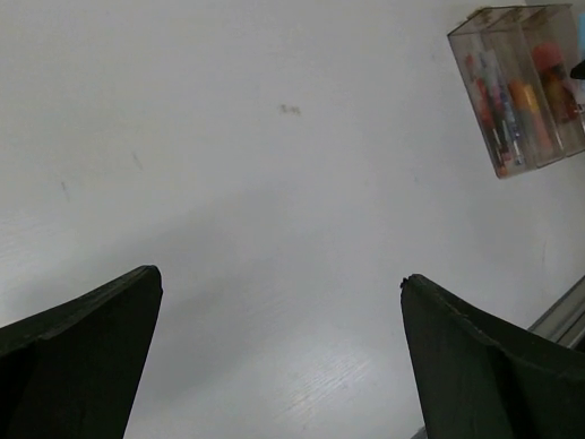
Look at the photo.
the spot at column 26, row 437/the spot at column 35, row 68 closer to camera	the spot at column 26, row 437
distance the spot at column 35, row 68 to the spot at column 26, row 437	37.4cm
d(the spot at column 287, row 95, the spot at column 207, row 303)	23.9cm
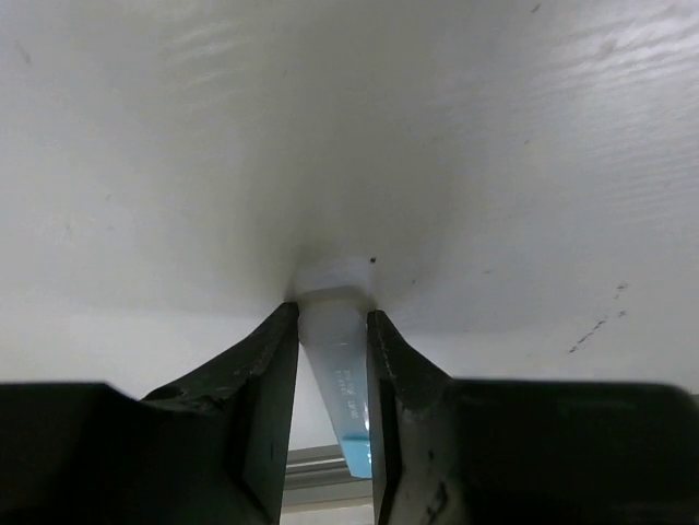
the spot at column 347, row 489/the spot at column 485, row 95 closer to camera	the spot at column 485, row 95
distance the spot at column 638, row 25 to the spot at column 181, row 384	11.5cm
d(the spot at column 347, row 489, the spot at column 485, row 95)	25.5cm
